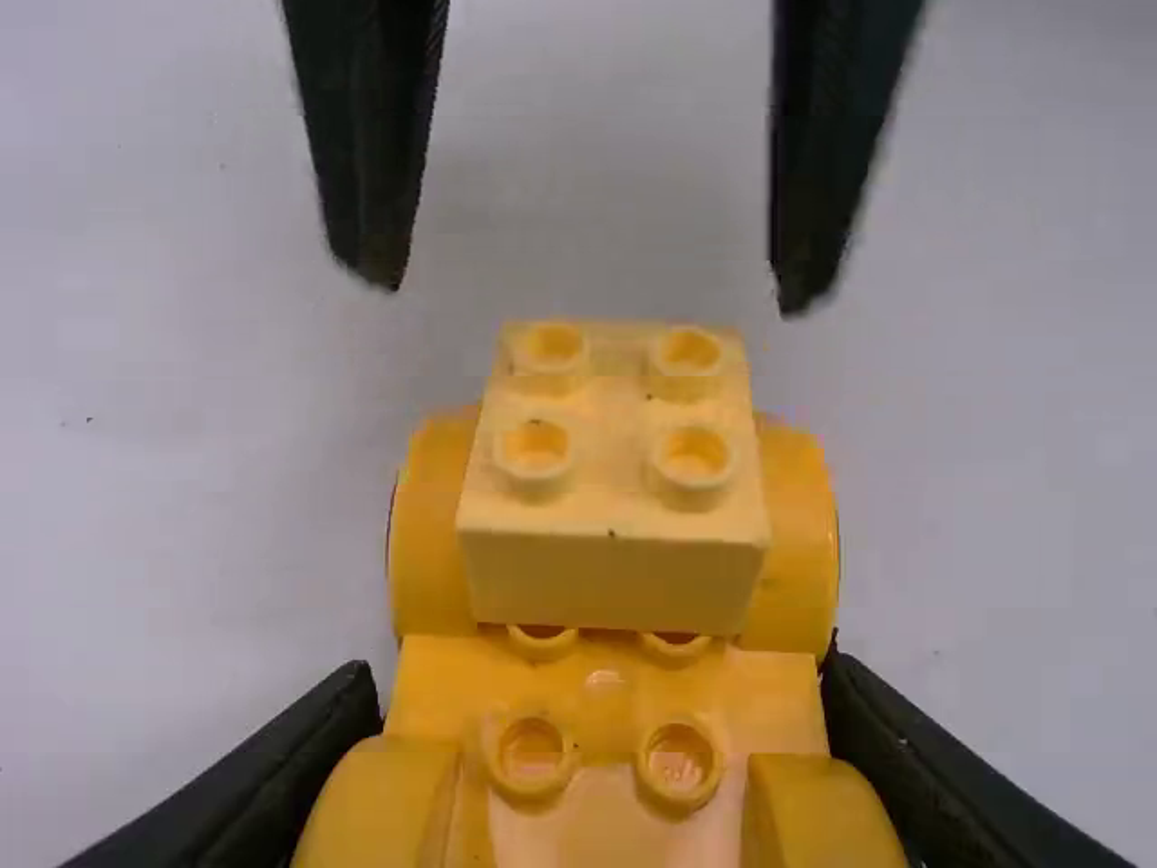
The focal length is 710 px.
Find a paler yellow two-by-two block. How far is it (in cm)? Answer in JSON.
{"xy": [611, 480], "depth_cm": 7.6}
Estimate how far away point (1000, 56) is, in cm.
25.2
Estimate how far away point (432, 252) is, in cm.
16.9
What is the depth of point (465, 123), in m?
0.208
